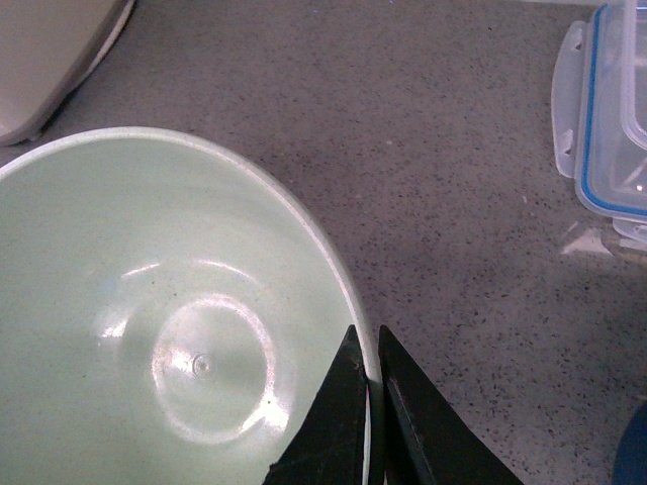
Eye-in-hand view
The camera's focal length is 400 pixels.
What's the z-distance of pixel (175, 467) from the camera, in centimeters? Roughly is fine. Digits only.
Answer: 14
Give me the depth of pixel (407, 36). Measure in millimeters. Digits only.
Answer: 365
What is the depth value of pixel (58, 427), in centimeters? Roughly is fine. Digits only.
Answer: 14
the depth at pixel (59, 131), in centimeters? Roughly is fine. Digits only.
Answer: 40
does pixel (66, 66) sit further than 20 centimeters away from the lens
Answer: yes
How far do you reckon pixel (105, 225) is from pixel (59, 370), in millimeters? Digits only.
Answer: 55
